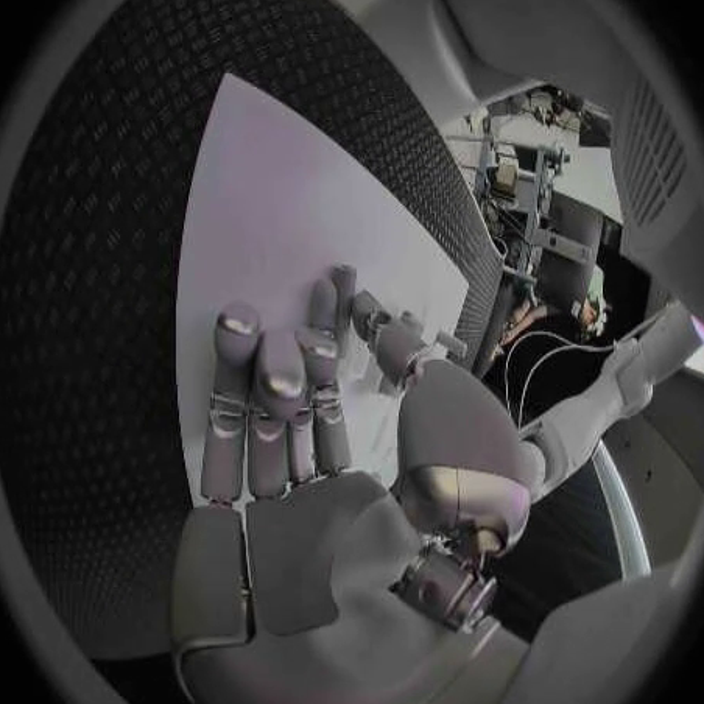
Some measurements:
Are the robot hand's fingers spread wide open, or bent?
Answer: Bent
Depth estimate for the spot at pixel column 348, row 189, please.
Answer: Approx. 12.0 centimetres
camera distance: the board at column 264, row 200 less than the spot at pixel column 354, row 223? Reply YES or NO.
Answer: YES
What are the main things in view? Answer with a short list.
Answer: Robot hand, pale flat sheet, dark textured surface, robot arm, cables, cluttered equipment
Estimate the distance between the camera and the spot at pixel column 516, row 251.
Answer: Approx. 120.4 centimetres
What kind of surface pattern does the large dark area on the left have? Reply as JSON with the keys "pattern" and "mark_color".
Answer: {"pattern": "repeating small short dashes", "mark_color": "grey"}
